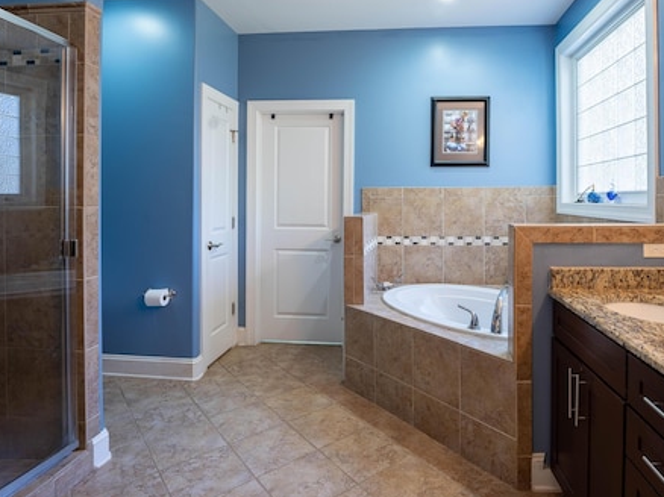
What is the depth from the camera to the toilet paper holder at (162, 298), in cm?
265.4
